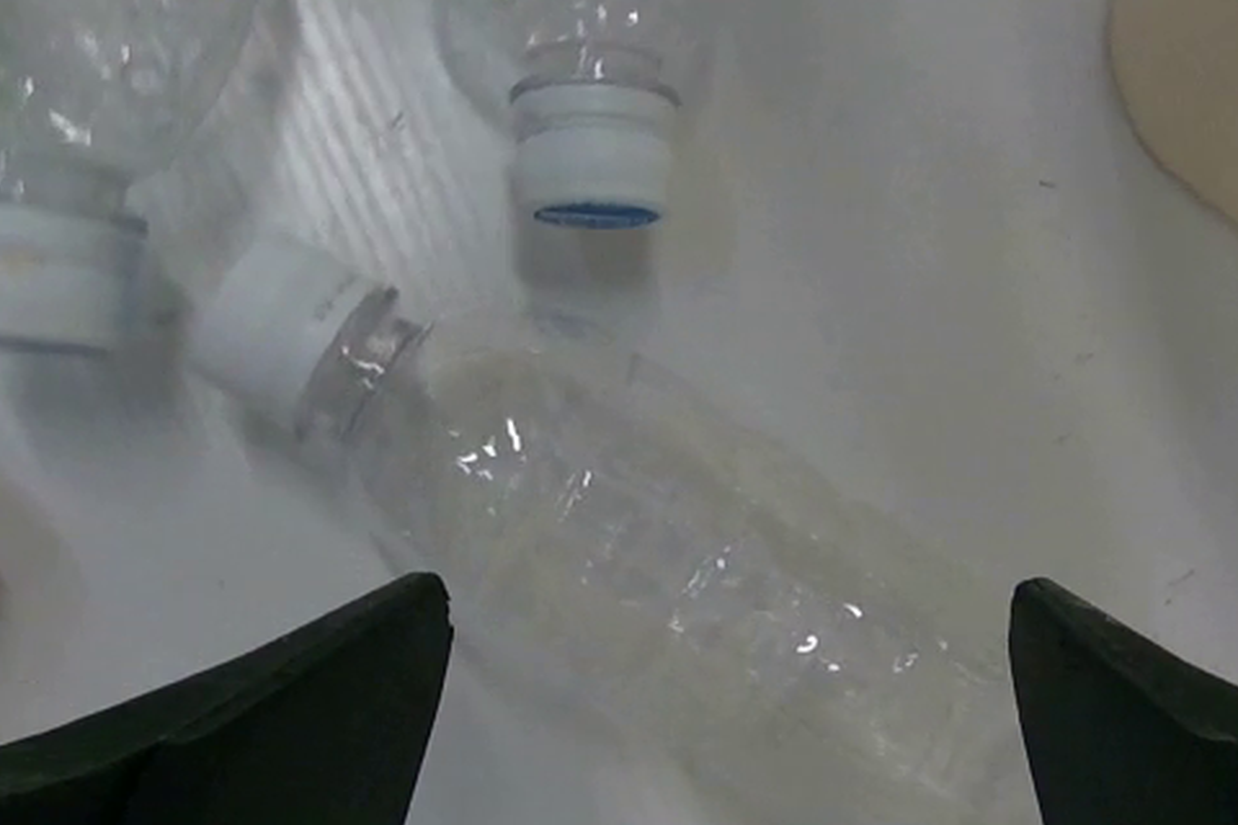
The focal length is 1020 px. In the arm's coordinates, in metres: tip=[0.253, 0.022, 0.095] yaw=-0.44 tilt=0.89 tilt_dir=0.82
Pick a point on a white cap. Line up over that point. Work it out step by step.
White cap: pixel (594, 140)
Going straight down, the gripper lands at: (603, 540)
Offset right in the image ≈ -0.010 m
Offset up in the image ≈ 0.078 m
Image right, in the arm's axes = (cos(yaw), sin(yaw)) = (cos(-0.44), sin(-0.44)) = (0.905, -0.426)
Image up, in the arm's axes = (-sin(yaw), cos(yaw)) = (0.426, 0.905)
Move = offset right × image right + offset up × image up = -0.010 × (0.905, -0.426) + 0.078 × (0.426, 0.905) = (0.024, 0.075) m
New position = tip + move = (0.253, 0.022) + (0.024, 0.075) = (0.277, 0.097) m
Length of the move = √(0.024² + 0.075²) = 0.079 m
Lined up before the move (within 0.02 m)? 0.079 ≥ 0.02, so no
